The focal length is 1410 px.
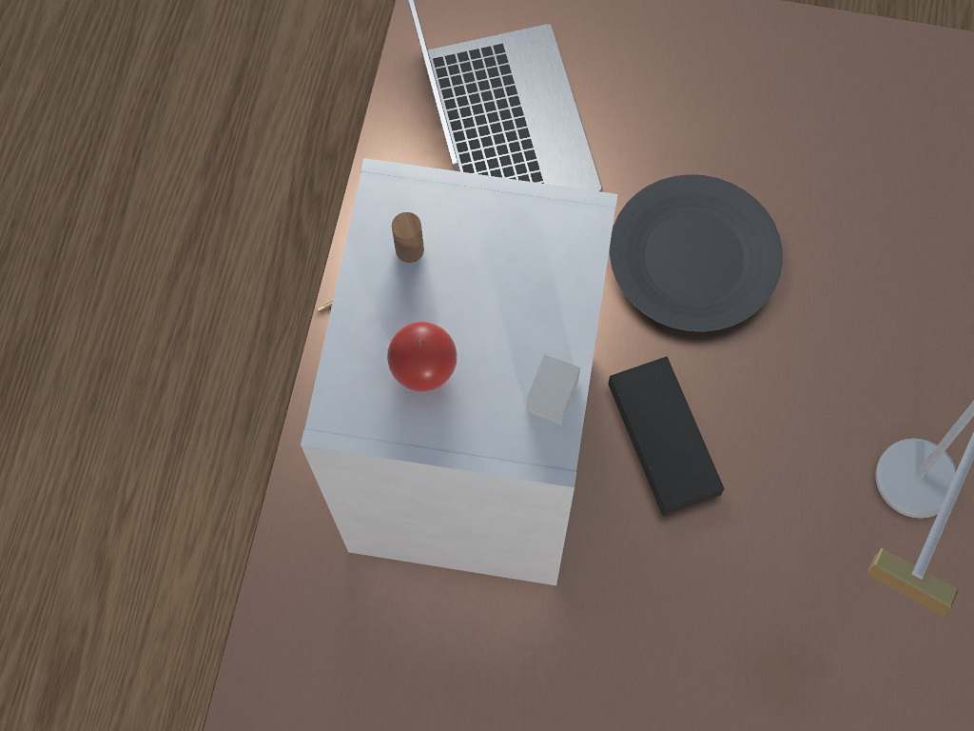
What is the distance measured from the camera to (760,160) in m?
2.101

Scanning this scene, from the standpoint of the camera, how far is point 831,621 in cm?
185.9

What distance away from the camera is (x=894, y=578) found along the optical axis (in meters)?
1.495

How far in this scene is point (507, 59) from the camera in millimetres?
2150

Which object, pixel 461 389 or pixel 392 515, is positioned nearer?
pixel 461 389

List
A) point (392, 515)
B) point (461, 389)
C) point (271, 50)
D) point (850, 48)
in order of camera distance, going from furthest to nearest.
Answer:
point (271, 50) > point (850, 48) > point (392, 515) > point (461, 389)

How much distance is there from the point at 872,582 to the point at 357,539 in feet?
2.257

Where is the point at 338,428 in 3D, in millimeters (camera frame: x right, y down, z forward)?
(-153, 65, 1448)

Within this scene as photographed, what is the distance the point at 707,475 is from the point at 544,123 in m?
0.594

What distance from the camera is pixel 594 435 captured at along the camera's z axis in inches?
76.85

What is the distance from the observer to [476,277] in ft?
4.944

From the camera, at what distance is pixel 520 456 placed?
1436mm

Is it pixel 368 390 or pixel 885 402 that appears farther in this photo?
pixel 885 402

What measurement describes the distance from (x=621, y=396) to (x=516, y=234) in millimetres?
475

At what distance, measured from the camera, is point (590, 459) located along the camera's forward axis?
194.0 centimetres

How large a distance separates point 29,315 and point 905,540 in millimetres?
1811

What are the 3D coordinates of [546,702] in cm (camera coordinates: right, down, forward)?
(7.7, 43.7, 182.5)
